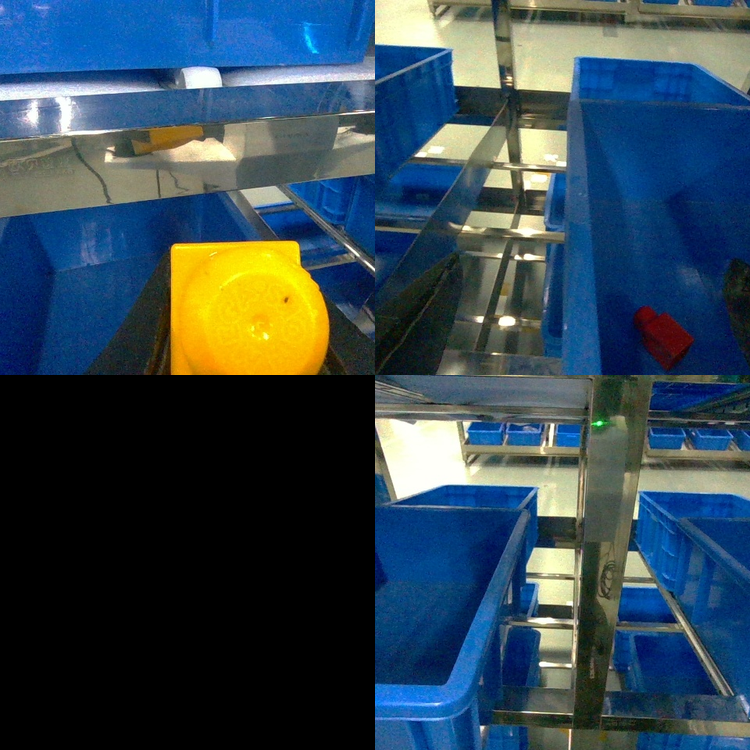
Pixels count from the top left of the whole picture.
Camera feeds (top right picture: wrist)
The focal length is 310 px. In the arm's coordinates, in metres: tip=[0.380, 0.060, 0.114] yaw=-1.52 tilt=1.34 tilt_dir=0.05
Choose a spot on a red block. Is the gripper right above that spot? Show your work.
Red block: at (663, 335)
Where the gripper would land: (578, 352)
Offset right in the picture ≈ 0.091 m
Offset up in the picture ≈ 0.068 m
Picture right, in the arm's axes = (cos(yaw), sin(yaw)) = (cos(-1.52), sin(-1.52)) = (0.051, -0.999)
Picture up, in the arm's axes = (-sin(yaw), cos(yaw)) = (0.999, 0.051)
Move = offset right * picture right + offset up * picture up = 0.091 * (0.051, -0.999) + 0.068 * (0.999, 0.051) = (0.073, -0.087) m
Target = tip + move = (0.380, 0.060) + (0.073, -0.087) = (0.453, -0.027) m
Distance to move = sqrt(0.073^2 + (-0.087)^2) = 0.114 m
Lined up (within 0.02 m)? 0.114 >= 0.02, so no
